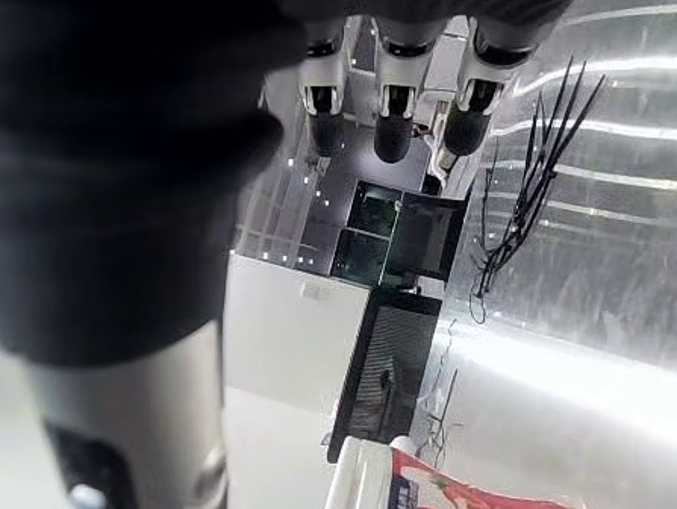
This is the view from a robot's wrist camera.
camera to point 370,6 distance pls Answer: 0.083 meters
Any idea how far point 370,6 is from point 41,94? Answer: 0.060 meters
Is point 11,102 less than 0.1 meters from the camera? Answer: Yes
